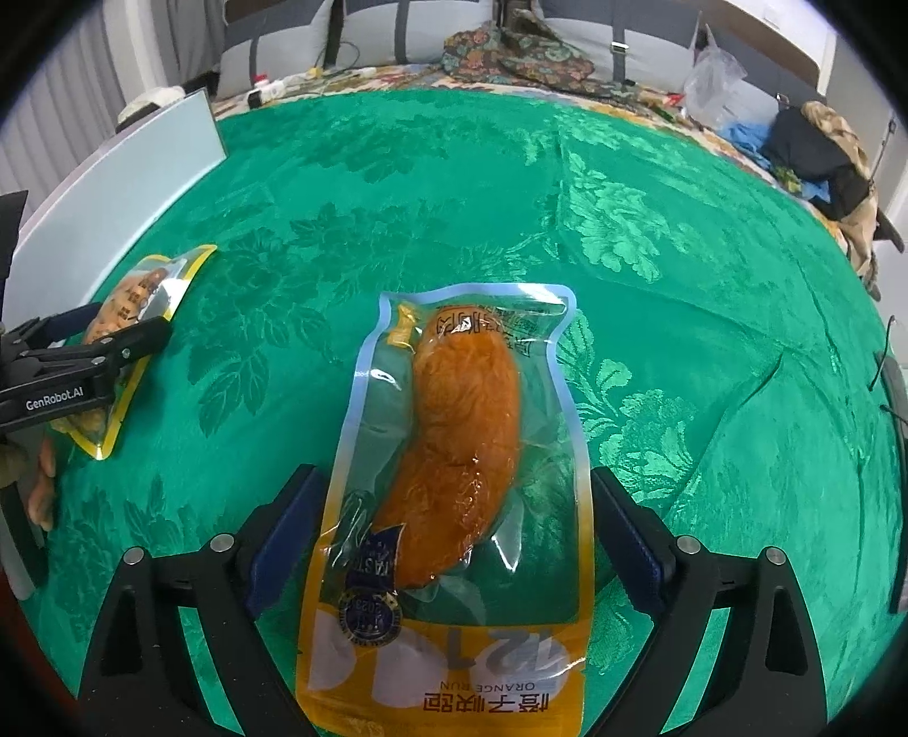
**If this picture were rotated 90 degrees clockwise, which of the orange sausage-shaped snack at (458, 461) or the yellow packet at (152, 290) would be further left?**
the orange sausage-shaped snack

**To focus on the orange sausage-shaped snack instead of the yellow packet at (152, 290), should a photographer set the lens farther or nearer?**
nearer

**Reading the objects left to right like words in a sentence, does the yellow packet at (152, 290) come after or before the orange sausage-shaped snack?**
before

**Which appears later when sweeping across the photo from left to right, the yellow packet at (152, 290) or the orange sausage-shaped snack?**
the orange sausage-shaped snack

